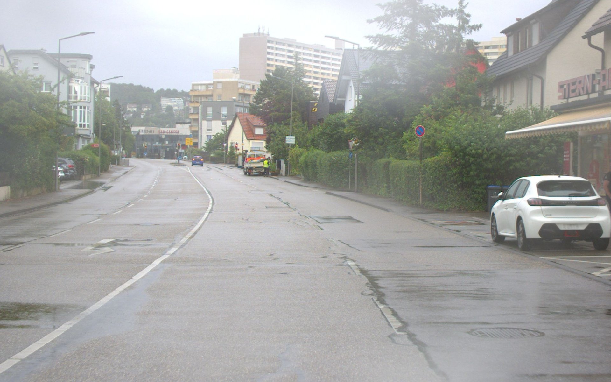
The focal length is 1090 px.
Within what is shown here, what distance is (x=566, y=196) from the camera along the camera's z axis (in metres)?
20.6

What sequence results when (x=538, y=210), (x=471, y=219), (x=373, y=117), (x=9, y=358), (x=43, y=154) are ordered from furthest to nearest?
(x=373, y=117) > (x=43, y=154) > (x=471, y=219) > (x=538, y=210) > (x=9, y=358)

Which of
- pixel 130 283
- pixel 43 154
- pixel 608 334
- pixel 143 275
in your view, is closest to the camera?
pixel 608 334

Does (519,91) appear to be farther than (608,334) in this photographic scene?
Yes

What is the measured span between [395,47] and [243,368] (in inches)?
1965

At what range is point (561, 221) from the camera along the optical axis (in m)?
20.5

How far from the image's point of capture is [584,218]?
20472 mm

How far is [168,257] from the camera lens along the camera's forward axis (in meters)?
18.8

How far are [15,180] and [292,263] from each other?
97.9 feet

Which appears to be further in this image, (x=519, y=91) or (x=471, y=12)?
(x=471, y=12)

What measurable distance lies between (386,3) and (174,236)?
36.6 meters

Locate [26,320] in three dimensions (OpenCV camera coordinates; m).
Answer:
(-2.82, 1.35, 11.11)

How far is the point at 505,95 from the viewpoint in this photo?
169 feet

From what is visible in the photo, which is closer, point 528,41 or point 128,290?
point 128,290

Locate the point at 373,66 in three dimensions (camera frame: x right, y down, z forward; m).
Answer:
(3.86, -6.66, 60.42)

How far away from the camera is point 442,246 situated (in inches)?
854

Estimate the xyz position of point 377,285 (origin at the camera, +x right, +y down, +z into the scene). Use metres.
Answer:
(1.01, 1.32, 14.80)

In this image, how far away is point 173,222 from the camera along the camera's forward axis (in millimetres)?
30358

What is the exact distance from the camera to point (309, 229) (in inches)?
1084

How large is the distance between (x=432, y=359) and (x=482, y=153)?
2965 centimetres

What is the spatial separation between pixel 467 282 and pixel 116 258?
658cm

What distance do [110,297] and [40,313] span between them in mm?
1516

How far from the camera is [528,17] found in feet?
166
